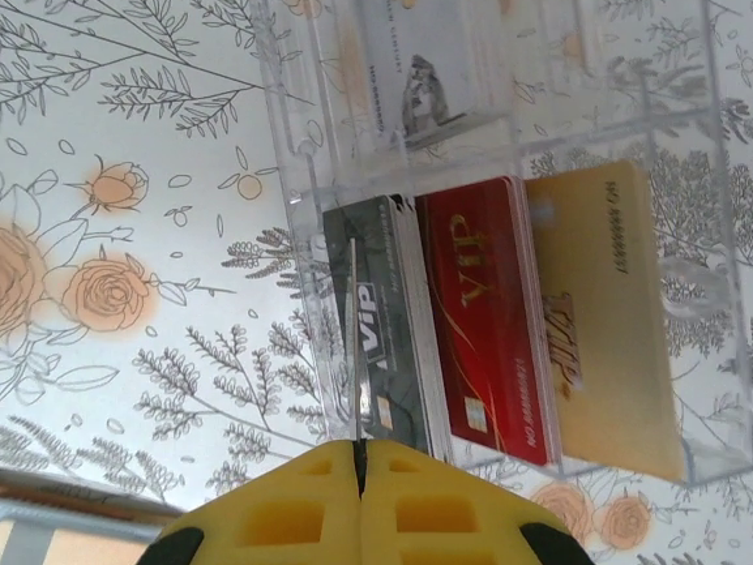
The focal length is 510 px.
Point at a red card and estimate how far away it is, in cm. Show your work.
Position in the image: (487, 313)
Opposite edges: (469, 185), (509, 454)
Span in the image = sqrt((509 - 469)^2 + (454 - 185)^2) = 272 px
True span: about 8.5 cm
Depth = focal length * true span / span in the image = 510 * 8.5 / 272 = 15.9 cm
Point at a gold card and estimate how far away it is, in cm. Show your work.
Position in the image: (598, 313)
Opposite edges: (585, 169), (627, 469)
Span in the image = sqrt((627 - 585)^2 + (469 - 169)^2) = 303 px
True span: about 8.3 cm
Depth = focal length * true span / span in the image = 510 * 8.3 / 303 = 14.0 cm
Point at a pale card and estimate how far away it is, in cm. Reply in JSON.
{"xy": [422, 65], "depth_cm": 15.2}
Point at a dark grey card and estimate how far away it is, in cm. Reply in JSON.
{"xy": [389, 319], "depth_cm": 16.6}
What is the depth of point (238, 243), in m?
0.196
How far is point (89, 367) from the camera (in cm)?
18.4
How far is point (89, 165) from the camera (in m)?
0.181
